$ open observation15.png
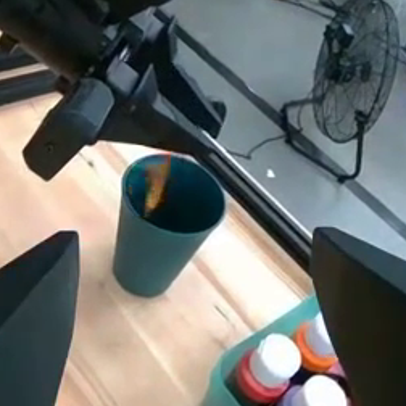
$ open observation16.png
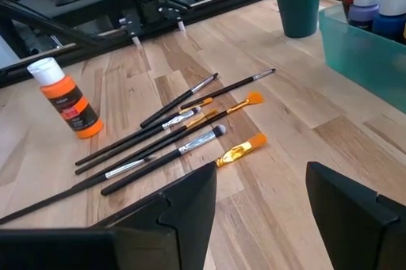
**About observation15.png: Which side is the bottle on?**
right

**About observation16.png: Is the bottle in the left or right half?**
left

